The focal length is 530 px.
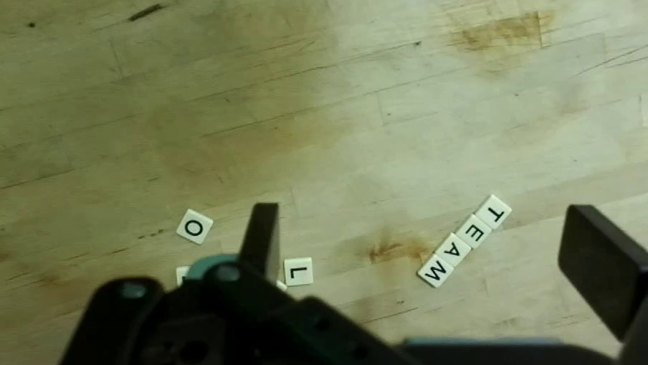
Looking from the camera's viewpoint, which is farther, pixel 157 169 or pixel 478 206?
pixel 478 206

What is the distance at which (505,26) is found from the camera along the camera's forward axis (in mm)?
329

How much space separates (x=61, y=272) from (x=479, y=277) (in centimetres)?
28.7

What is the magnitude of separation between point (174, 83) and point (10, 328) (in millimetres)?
204

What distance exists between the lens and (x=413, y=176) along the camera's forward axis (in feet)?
1.152

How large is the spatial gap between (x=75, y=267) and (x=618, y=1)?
15.39 inches

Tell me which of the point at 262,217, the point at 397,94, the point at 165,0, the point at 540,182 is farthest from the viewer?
the point at 540,182

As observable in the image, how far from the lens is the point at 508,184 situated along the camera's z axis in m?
0.358

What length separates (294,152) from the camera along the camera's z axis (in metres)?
0.341

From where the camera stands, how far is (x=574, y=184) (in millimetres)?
362

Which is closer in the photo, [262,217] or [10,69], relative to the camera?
[262,217]

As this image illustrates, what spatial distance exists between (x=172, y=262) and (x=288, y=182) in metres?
0.096

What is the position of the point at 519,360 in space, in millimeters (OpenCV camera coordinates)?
(34, 31, 92)

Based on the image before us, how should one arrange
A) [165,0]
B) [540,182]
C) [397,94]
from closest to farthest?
[165,0]
[397,94]
[540,182]

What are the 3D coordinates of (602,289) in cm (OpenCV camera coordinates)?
(7.2, 2.8, 13.8)

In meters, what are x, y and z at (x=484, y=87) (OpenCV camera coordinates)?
(0.104, -0.061, 0.339)

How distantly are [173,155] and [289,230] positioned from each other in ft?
0.298

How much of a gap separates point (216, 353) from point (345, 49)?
244mm

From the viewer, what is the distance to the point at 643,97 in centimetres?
34.8

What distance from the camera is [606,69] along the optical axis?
0.341 metres

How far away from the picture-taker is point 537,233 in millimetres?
370

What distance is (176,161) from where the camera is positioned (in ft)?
1.105

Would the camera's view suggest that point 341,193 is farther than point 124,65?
Yes
